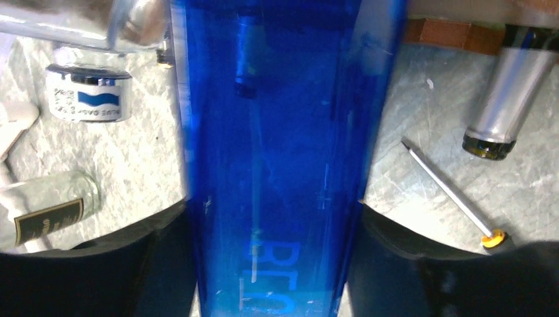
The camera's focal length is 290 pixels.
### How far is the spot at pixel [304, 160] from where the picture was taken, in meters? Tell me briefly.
Roughly 0.089 metres from the viewpoint.

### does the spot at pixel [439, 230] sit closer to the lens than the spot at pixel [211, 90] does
no

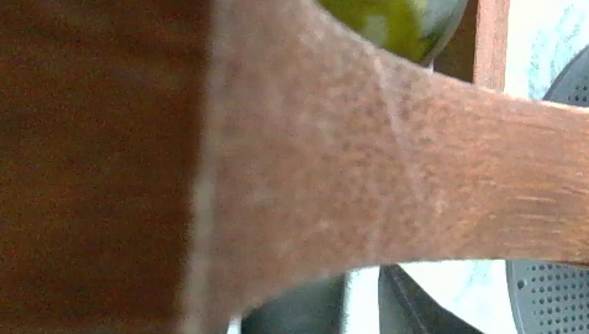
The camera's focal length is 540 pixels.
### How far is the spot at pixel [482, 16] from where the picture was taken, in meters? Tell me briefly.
Roughly 0.150 metres from the viewpoint.

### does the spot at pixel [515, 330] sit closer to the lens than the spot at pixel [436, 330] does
no

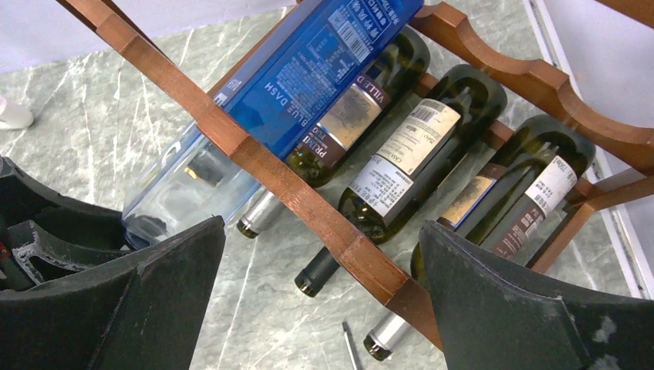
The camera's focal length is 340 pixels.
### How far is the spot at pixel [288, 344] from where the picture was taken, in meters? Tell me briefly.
Roughly 0.378 metres from the viewpoint.

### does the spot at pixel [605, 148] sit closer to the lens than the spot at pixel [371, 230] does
yes

